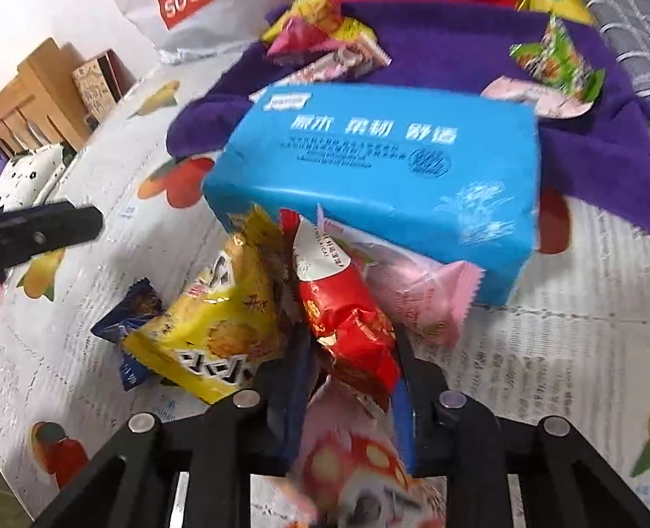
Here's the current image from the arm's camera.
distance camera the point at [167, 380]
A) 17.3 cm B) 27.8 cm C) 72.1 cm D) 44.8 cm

A) 17.3 cm

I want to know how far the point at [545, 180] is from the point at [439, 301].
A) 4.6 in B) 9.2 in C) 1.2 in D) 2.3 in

A) 4.6 in

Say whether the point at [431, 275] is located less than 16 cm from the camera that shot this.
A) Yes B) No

A) Yes

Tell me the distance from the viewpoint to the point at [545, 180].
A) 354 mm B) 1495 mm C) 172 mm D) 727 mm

C) 172 mm

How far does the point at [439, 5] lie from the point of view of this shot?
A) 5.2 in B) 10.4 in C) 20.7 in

B) 10.4 in

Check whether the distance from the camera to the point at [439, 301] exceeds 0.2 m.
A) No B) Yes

A) No

